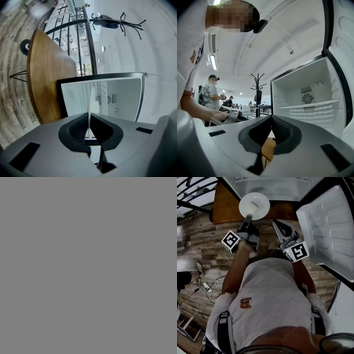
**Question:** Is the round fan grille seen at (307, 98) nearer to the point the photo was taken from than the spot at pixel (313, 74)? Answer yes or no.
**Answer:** no

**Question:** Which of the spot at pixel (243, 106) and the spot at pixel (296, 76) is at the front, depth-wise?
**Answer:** the spot at pixel (296, 76)

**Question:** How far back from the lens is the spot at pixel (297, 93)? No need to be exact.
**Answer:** 42 cm

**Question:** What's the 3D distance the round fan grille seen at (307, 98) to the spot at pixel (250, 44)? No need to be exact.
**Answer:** 286 cm

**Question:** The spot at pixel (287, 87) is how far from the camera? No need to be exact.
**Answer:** 47 cm

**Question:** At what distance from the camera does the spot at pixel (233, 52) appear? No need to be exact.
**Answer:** 223 cm

